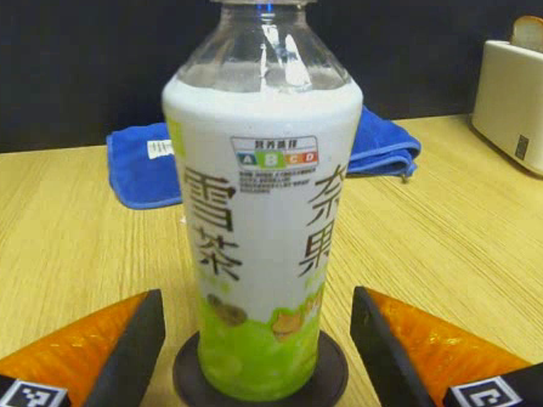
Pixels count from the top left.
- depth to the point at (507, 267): 255 mm
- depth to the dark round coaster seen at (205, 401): 177 mm
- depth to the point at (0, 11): 296 mm
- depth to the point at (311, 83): 89 mm
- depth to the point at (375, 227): 324 mm
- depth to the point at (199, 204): 108 mm
